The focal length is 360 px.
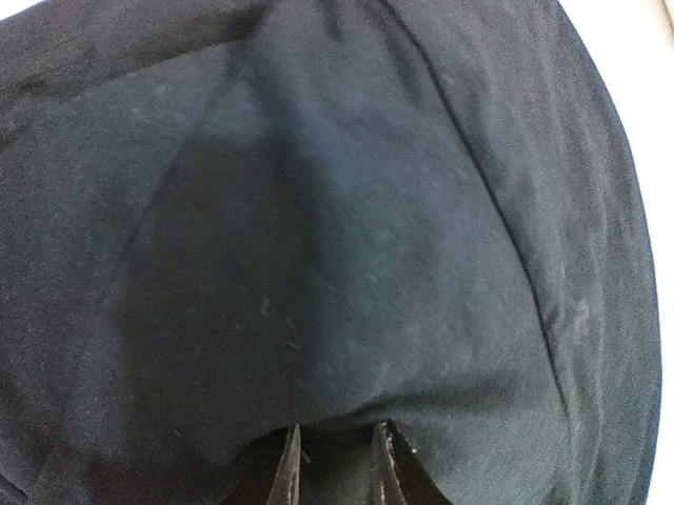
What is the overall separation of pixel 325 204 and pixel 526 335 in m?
0.086

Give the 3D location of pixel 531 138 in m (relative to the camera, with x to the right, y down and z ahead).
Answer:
(0.070, -0.039, 0.110)

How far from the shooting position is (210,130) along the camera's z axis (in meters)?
0.089

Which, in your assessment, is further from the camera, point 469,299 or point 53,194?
point 469,299

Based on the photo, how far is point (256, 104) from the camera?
0.300 ft

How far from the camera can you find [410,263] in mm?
102

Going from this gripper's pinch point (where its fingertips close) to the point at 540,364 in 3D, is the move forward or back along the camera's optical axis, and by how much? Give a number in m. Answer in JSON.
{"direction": "forward", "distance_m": 0.023}

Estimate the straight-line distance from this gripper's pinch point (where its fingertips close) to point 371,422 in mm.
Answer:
11

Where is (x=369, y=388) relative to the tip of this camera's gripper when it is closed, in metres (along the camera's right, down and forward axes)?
(0.009, -0.013, 0.002)

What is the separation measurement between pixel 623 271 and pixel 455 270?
95 mm

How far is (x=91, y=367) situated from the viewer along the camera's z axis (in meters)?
0.079

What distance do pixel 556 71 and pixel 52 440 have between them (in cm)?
21.8

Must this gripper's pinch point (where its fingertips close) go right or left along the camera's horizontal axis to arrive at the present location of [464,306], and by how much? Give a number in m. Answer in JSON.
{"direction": "right", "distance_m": 0.041}

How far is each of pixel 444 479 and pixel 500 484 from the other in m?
0.033

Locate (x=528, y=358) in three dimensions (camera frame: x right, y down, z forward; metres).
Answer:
(0.071, 0.041, 0.114)

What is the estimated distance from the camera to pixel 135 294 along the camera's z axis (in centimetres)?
8.4

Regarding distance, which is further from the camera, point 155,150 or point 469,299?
point 469,299

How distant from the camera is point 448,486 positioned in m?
0.099

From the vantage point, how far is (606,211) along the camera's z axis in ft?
0.395

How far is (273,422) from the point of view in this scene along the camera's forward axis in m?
0.088

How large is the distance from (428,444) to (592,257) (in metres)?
0.097

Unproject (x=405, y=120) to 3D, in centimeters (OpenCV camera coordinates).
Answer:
(2.1, -3.8, 10.1)

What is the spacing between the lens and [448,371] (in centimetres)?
10.3

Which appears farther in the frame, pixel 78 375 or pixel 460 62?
pixel 460 62
